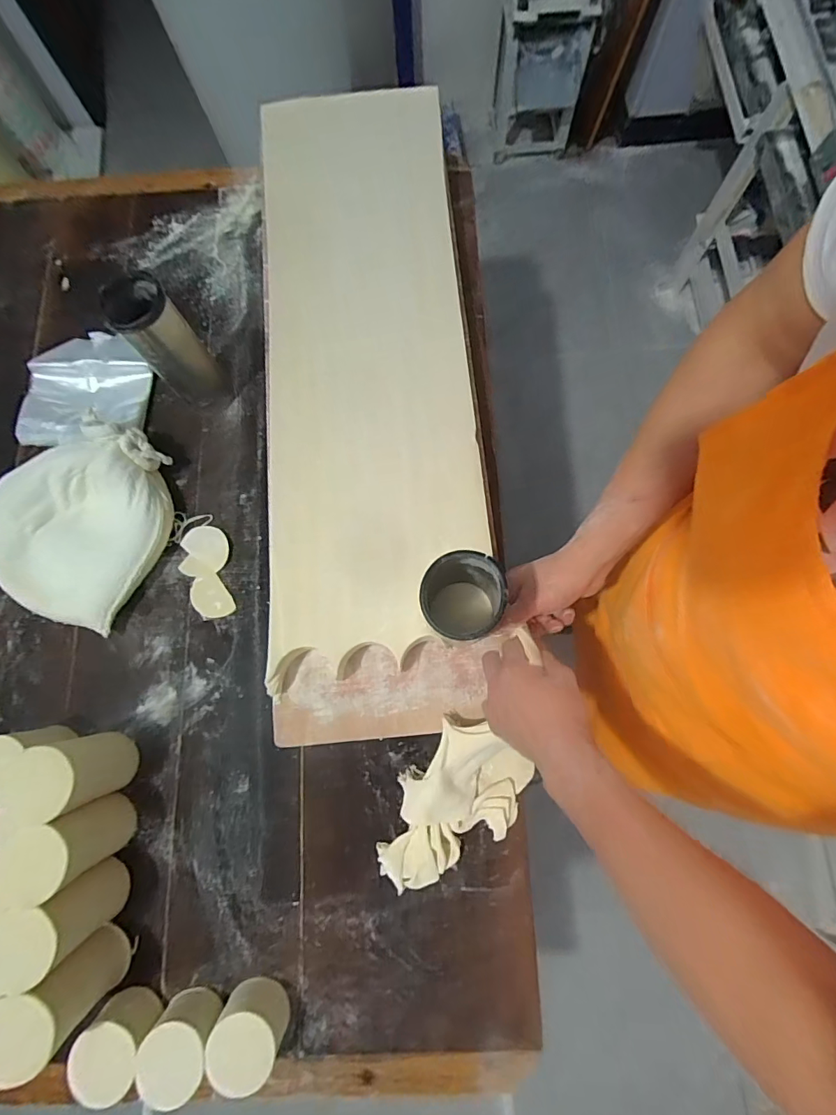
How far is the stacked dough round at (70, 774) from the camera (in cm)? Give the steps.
Edge pixels: (0, 793), (139, 765)
Real span across the view ≈ 15.9 cm
Span in the image = √((139 − 0)² + (793 − 765)²) = 142 px
Focal length ≈ 470 px
Distance = focal length × real span / span in the image = 470 × 15.9 / 142 = 52.6 cm
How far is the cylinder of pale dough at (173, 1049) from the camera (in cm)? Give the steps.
Edge pixels: (191, 988), (157, 1111)
Real span across the view ≈ 13.6 cm
Span in the image = √((191 − 157)² + (1111 − 988)²) = 128 px
Distance = focal length × real span / span in the image = 470 × 13.6 / 128 = 49.9 cm
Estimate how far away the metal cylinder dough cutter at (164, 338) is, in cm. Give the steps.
Edge pixels: (114, 280), (210, 404)
Real span across the view ≈ 20.5 cm
Span in the image = √((210 − 114)² + (404 − 280)²) = 157 px
Distance = focal length × real span / span in the image = 470 × 20.5 / 157 = 61.4 cm
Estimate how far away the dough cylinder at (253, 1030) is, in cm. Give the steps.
Edge pixels: (268, 977), (224, 1098)
Real span across the view ≈ 13.5 cm
Span in the image = √((268 − 224)² + (1098 − 977)²) = 129 px
Distance = focal length × real span / span in the image = 470 × 13.5 / 129 = 49.2 cm
